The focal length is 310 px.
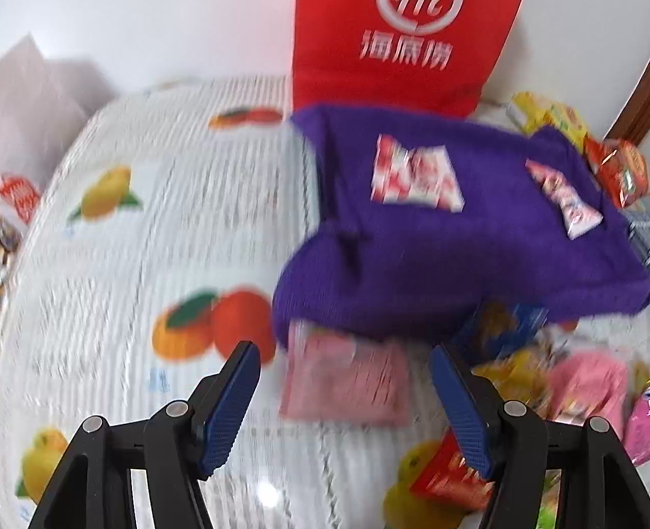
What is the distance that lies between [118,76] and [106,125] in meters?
0.107

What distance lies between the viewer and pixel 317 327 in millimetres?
164

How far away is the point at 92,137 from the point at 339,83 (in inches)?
12.08

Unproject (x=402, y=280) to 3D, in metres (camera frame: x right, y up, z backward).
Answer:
(0.053, -0.011, -0.210)

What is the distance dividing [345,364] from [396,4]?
0.982 feet

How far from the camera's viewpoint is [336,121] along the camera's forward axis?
0.269 m

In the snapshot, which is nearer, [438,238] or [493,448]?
[493,448]

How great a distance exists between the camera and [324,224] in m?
0.184

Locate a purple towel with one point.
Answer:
(458, 228)

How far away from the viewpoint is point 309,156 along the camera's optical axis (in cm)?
27.5

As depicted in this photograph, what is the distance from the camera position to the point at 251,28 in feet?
1.026

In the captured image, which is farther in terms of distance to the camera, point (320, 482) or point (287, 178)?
point (287, 178)

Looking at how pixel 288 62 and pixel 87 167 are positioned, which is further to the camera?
pixel 288 62

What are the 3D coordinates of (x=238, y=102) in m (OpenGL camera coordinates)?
(-0.106, 0.192, -0.329)

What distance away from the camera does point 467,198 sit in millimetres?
260

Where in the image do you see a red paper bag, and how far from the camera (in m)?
(402,8), 0.212 m

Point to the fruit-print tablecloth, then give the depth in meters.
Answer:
(158, 238), 0.216 meters

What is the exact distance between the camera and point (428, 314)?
168 mm

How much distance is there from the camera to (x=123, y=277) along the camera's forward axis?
0.645ft

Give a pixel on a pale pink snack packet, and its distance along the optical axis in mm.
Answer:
(346, 386), 152 mm

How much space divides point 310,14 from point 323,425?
325mm
